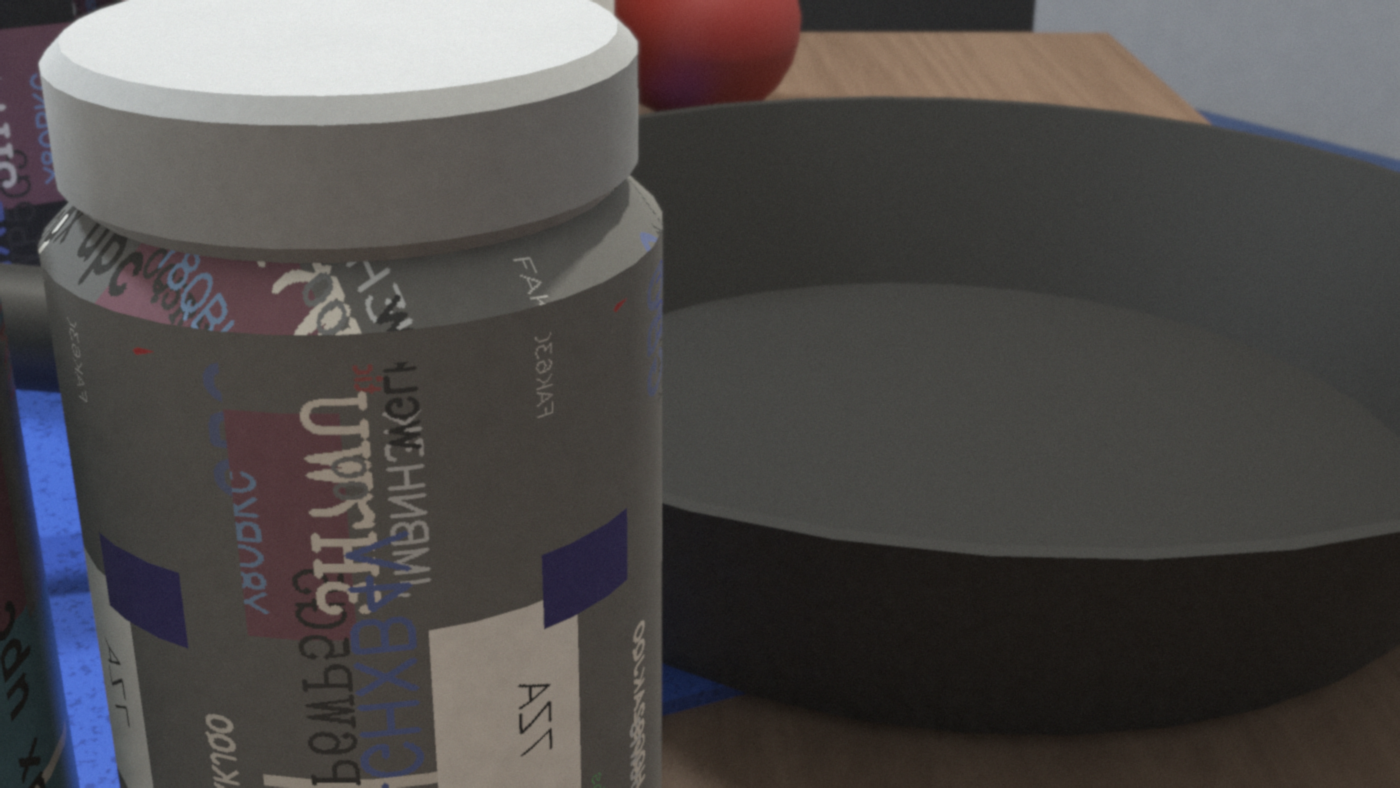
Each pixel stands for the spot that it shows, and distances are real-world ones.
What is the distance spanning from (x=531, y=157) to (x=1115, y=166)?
30.6 cm

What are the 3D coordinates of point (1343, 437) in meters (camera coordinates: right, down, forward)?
(0.133, 0.009, 0.366)

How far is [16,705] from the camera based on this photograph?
0.18 meters

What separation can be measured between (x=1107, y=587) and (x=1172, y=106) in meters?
0.43

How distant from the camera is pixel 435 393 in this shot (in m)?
0.16

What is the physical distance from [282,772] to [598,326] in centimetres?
5.4

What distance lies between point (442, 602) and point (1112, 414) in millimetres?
237

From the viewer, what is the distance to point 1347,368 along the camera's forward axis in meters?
0.39

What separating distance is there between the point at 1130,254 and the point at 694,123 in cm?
11.2

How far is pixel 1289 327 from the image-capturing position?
404mm

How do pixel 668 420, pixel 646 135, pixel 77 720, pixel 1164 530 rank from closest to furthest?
pixel 77 720 → pixel 1164 530 → pixel 668 420 → pixel 646 135

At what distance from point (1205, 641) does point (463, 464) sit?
0.449 ft

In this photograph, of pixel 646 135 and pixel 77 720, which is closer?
pixel 77 720

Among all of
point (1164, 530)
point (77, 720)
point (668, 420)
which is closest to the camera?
point (77, 720)

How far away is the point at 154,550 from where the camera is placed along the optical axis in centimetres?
16.8

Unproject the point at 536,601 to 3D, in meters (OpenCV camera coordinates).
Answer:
(-0.016, 0.020, 0.172)

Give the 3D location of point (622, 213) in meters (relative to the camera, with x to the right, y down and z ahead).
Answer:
(-0.008, -0.018, 0.175)

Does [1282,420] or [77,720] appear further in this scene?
[1282,420]

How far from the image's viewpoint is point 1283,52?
387.6 cm

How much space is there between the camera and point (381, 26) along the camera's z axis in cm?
17.4

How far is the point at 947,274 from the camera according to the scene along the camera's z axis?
17.55 inches

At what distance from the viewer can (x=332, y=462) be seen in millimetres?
159

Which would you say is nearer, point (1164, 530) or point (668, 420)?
point (1164, 530)
